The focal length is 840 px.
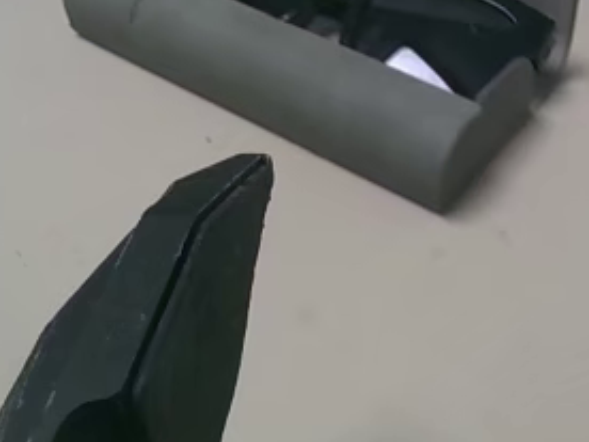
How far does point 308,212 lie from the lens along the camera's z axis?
0.23 m

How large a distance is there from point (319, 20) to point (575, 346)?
0.14 meters

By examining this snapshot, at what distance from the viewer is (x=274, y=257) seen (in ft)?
0.71

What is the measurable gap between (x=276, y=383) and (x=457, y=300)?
49 mm

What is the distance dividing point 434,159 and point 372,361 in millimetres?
57

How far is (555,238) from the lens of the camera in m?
0.22

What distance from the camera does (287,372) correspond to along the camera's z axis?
7.62 inches

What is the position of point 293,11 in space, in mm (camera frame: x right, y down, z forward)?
(0, -70, 276)

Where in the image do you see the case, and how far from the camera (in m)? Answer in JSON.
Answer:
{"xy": [284, 88], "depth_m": 0.243}

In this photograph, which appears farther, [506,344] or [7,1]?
[7,1]

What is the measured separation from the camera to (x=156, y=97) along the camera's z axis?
0.27 m

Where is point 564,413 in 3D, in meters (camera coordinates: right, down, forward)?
(0.059, 0.042, 0.183)

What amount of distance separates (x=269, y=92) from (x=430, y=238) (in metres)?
0.07

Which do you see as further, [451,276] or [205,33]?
[205,33]

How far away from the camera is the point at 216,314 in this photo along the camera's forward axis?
105 mm

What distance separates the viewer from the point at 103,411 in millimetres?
81

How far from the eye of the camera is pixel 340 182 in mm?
237

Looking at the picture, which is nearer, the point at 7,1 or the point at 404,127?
the point at 404,127
